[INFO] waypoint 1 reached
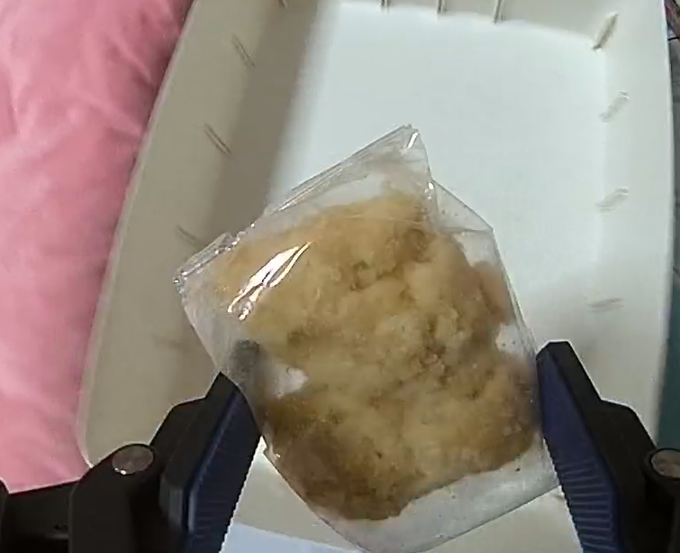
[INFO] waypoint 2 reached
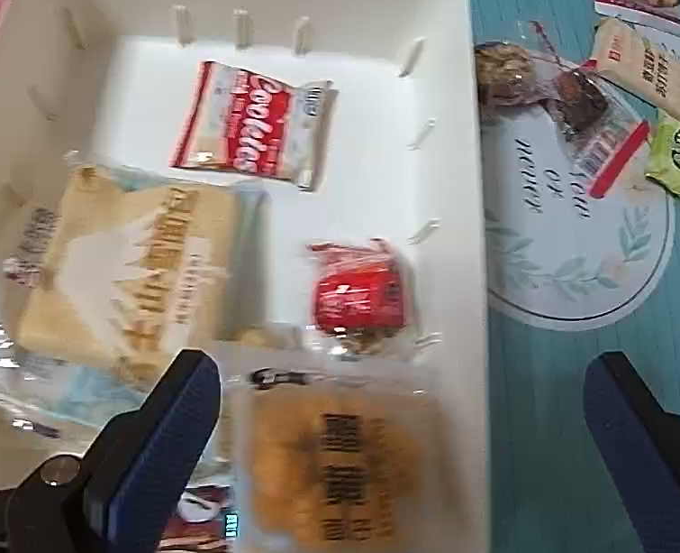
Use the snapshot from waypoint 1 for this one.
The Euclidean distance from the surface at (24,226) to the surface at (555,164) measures 19.0 inches.
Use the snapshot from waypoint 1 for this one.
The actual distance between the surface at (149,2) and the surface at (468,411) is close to 22.2 inches.
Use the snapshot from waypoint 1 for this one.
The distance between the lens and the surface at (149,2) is 20.2 inches.
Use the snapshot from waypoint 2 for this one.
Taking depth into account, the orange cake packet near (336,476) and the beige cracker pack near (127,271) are 5.2 inches apart.
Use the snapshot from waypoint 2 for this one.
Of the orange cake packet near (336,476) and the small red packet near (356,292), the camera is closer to the orange cake packet.
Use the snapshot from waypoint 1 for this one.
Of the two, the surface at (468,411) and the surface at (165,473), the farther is the surface at (468,411).
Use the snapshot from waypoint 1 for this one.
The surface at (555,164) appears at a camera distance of 12.1 inches.
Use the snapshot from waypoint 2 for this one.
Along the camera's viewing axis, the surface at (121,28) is 12.3 inches out.
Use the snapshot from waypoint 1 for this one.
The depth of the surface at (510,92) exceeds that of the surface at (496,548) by 4.0 inches.
